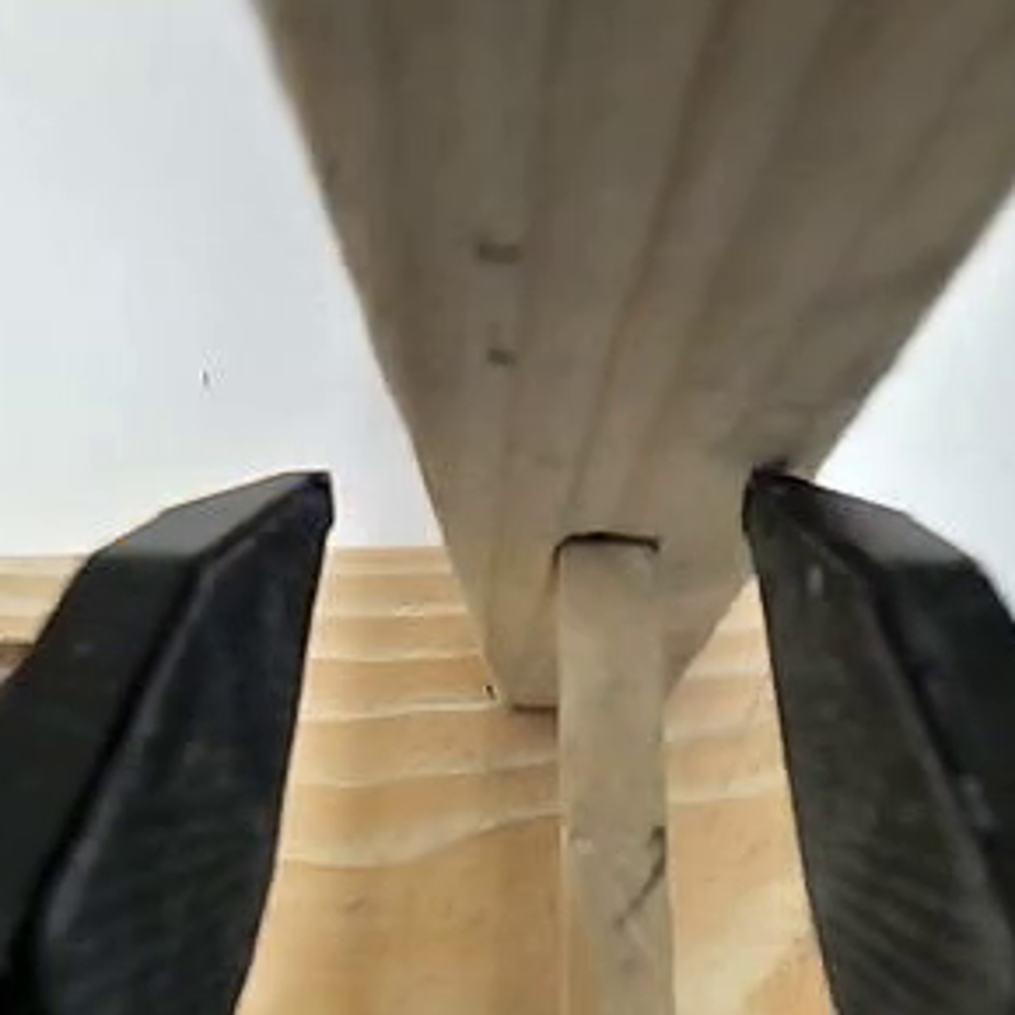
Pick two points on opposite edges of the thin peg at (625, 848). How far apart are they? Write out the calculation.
Actual span ≈ 1.0 cm
Edges: (560, 850), (665, 847)
Span in the image = √((665 − 560)² + (850 − 847)²) = 105 px
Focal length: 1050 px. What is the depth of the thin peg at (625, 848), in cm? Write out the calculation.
Distance = focal length × actual span / span in the image = 1050 × 1.0 / 105 = 10.0 cm
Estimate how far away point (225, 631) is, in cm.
7.4
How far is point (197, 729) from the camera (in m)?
0.069
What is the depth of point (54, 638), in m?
0.067
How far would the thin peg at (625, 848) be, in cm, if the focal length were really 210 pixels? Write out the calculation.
Distance = focal length × actual span / span in the image = 210 × 1.0 / 105 = 2.0 cm
